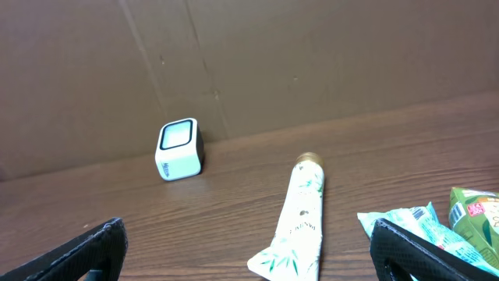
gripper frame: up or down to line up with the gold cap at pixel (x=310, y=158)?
down
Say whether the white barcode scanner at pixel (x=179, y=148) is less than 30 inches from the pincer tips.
yes
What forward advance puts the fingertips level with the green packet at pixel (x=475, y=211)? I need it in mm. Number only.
119
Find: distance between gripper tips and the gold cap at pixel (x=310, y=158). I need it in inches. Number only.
12.5
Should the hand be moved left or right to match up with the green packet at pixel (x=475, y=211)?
right
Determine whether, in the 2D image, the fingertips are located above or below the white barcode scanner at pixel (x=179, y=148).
below
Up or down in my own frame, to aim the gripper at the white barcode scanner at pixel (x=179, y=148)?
down
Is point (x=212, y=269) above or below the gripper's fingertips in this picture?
below
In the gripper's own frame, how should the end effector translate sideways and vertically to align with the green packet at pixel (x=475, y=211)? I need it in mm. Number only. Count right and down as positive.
(218, 90)
